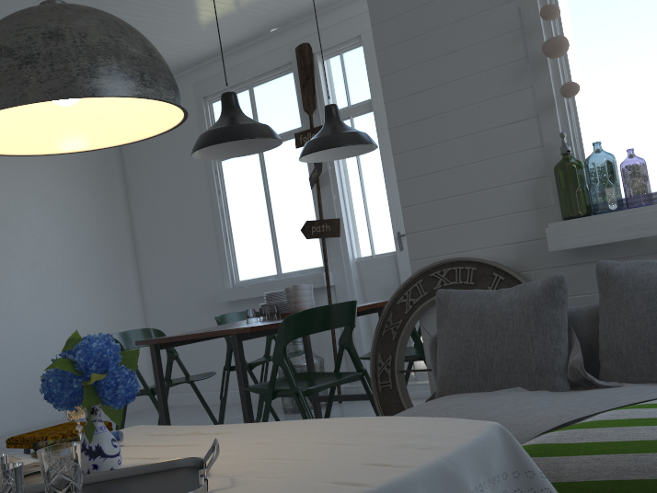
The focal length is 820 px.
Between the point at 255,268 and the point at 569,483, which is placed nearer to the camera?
the point at 569,483

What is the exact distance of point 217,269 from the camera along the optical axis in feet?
28.9

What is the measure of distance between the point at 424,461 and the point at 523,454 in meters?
0.38

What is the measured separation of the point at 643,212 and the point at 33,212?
22.2ft

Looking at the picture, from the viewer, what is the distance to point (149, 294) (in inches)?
375

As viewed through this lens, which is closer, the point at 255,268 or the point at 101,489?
the point at 101,489

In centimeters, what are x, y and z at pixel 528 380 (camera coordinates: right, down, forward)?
(82, 55, 340)

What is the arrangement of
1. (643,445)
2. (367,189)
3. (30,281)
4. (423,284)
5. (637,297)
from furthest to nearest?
1. (30,281)
2. (367,189)
3. (423,284)
4. (637,297)
5. (643,445)

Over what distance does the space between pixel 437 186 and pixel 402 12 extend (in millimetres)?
970

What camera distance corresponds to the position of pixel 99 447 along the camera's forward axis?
1920mm

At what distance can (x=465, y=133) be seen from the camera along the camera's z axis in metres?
4.29

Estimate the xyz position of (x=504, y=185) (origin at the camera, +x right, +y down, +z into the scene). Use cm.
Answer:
(89, -31, 418)

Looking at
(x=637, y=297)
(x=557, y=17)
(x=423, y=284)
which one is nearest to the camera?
(x=637, y=297)

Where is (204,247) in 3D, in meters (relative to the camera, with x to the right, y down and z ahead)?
(-1.36, 0.01, 8.90)

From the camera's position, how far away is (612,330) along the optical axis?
333cm

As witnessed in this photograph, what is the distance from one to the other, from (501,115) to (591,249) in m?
0.81

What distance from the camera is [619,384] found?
3262mm

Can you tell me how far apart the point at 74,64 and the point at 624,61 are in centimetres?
286

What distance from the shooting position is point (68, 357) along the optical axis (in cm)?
193

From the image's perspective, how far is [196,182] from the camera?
8.92 metres

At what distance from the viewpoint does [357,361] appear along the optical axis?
4841mm

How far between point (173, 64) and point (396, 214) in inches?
121

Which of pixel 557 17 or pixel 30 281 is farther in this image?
pixel 30 281
